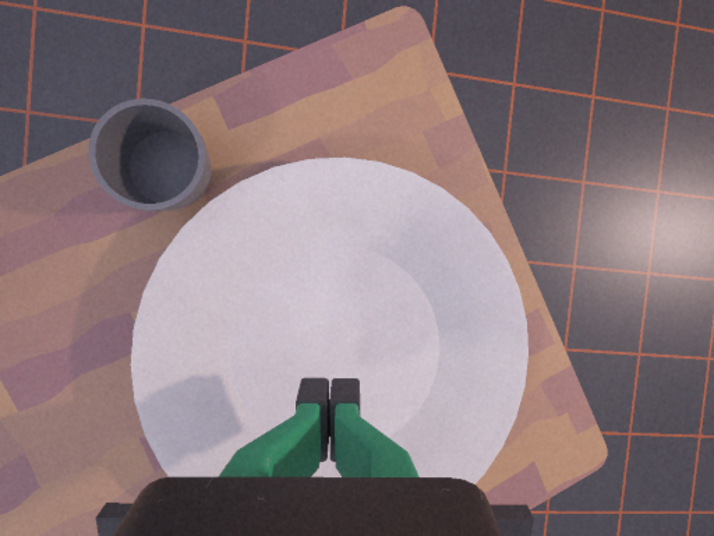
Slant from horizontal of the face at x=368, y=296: 0°
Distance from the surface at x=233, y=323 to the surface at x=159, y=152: 80 mm
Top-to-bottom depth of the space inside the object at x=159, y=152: 31 mm
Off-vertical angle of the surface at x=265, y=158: 90°
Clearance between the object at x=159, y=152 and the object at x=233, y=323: 5 mm
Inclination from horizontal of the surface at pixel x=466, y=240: 22°
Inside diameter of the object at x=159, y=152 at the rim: 36 mm
